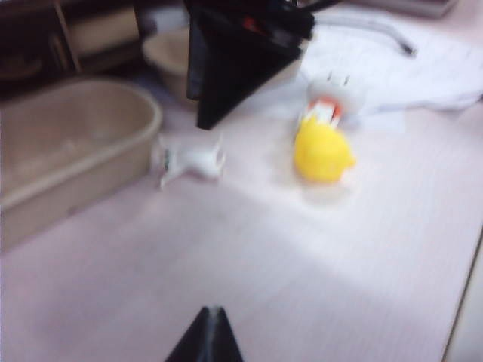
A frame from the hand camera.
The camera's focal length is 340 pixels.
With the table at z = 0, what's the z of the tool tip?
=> 91 millimetres
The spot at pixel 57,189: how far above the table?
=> 39 millimetres
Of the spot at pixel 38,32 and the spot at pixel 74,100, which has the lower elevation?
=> the spot at pixel 74,100
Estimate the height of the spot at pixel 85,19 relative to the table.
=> 75 millimetres
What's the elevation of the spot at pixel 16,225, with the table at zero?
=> 24 millimetres
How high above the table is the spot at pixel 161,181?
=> 0 millimetres
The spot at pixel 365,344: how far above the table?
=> 0 millimetres
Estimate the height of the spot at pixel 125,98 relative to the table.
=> 34 millimetres
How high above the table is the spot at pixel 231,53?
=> 102 millimetres
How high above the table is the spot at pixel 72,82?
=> 44 millimetres
